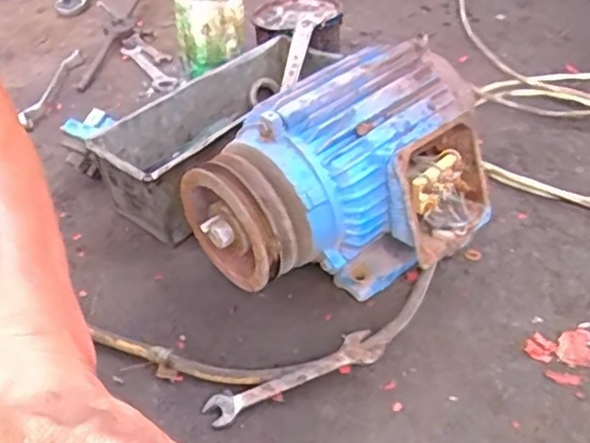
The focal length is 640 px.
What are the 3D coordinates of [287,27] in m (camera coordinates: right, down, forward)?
(-0.011, -0.260, 0.854)

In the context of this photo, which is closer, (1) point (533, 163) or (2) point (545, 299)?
(2) point (545, 299)

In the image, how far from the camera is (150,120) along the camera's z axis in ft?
2.33

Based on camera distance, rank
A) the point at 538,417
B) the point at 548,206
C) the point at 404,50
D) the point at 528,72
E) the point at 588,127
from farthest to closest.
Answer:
the point at 528,72
the point at 588,127
the point at 548,206
the point at 404,50
the point at 538,417

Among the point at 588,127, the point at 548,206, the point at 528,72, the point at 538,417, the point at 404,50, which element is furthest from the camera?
the point at 528,72

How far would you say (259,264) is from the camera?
0.52 metres

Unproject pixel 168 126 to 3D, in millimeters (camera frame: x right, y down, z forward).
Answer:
(-149, -112, 749)

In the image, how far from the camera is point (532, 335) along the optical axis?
57.0 centimetres

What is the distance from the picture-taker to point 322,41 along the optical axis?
833mm

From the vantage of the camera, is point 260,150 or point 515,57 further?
point 515,57

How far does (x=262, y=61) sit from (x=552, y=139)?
38.2cm

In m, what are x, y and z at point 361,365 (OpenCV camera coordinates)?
(0.056, 0.120, 0.531)

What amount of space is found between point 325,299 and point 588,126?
0.46 meters

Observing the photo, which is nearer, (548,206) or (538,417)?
(538,417)

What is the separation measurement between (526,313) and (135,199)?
1.333 feet

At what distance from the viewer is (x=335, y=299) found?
24.02 inches

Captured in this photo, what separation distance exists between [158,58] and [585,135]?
638mm

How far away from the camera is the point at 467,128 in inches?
22.18

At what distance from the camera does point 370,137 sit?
0.54m

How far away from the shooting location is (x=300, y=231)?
1.797 feet

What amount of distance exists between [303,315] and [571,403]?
238 millimetres

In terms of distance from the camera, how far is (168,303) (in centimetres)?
62.7

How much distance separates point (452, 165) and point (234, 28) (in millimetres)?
370
